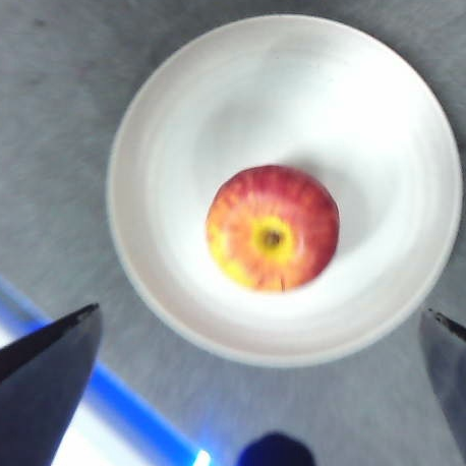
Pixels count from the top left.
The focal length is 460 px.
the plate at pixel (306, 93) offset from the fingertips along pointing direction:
177 mm
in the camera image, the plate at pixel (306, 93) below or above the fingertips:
above
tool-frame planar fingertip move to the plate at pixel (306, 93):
right 23 mm, then up 48 mm
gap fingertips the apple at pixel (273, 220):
93 mm
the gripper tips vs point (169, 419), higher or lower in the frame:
higher
